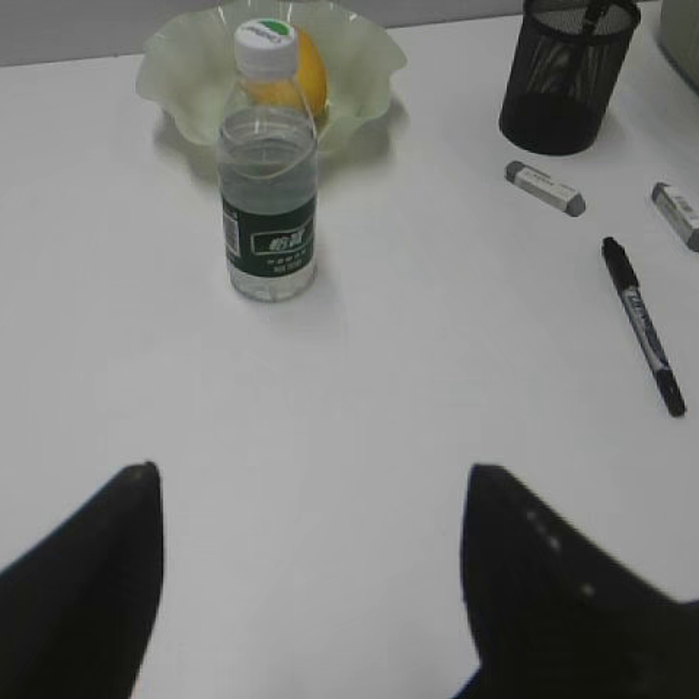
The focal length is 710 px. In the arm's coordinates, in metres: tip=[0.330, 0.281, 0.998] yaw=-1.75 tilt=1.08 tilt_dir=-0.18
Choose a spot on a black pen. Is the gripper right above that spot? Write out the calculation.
Black pen: pixel (619, 265)
Where the gripper would land: below the picture
Error right in the picture ≈ 0.211 m
Error up in the picture ≈ 0.285 m
Picture right, in the arm's axes = (cos(yaw), sin(yaw)) = (cos(-1.75), sin(-1.75)) = (-0.178, -0.984)
Picture up, in the arm's axes = (-sin(yaw), cos(yaw)) = (0.984, -0.178)
Move = error right × picture right + error up × picture up = 0.211 × (-0.178, -0.984) + 0.285 × (0.984, -0.178) = (0.243, -0.258) m
Goal = tip + move = (0.330, 0.281) + (0.243, -0.258) = (0.573, 0.023) m
Length of the move = √(0.243² + (-0.258)²) = 0.354 m
Lined up (within 0.02 m)? 0.354 ≥ 0.02, so no
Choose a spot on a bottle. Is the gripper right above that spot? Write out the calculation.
Bottle: pixel (267, 144)
Where the gripper would land: below the picture
Error right in the picture ≈ -0.018 m
Error up in the picture ≈ 0.269 m
Picture right, in the arm's axes = (cos(yaw), sin(yaw)) = (cos(-1.75), sin(-1.75)) = (-0.178, -0.984)
Picture up, in the arm's axes = (-sin(yaw), cos(yaw)) = (0.984, -0.178)
Move = error right × picture right + error up × picture up = -0.018 × (-0.178, -0.984) + 0.269 × (0.984, -0.178) = (0.268, -0.030) m
Goal = tip + move = (0.330, 0.281) + (0.268, -0.030) = (0.598, 0.251) m
Length of the move = √(0.268² + (-0.030)²) = 0.270 m
Lined up (within 0.02 m)? 0.270 ≥ 0.02, so no
